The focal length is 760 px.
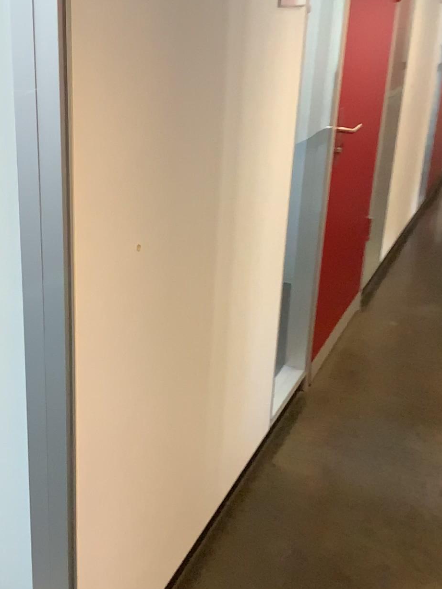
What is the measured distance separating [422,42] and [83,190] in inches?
104

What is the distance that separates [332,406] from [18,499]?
171cm

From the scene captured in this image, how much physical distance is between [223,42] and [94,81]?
1.69 ft

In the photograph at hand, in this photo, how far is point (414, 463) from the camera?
2713 mm

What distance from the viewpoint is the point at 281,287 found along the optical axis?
2.65 m

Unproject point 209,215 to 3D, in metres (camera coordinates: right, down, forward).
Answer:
(-0.03, -0.19, 1.79)

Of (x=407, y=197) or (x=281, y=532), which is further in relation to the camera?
(x=407, y=197)

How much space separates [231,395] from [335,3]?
1403 mm

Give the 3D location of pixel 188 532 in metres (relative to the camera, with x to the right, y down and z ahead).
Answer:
(-0.09, 0.65, 2.11)

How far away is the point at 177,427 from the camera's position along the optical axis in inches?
73.8

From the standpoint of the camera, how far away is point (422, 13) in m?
3.33

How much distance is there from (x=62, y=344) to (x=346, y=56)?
2.53m

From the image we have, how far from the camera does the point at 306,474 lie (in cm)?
262

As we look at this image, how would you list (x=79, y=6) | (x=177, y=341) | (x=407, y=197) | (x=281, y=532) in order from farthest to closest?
(x=407, y=197)
(x=281, y=532)
(x=177, y=341)
(x=79, y=6)

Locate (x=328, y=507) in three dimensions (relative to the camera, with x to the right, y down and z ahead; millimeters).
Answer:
(340, 673, 2468)

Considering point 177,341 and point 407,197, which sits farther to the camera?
point 407,197

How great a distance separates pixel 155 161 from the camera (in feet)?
4.88

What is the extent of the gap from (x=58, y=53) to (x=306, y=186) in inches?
69.8

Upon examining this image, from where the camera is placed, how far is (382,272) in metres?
4.41

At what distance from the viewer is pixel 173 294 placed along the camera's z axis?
170cm

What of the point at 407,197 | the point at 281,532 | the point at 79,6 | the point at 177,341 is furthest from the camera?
the point at 407,197

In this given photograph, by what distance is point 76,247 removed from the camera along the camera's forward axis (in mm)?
1257
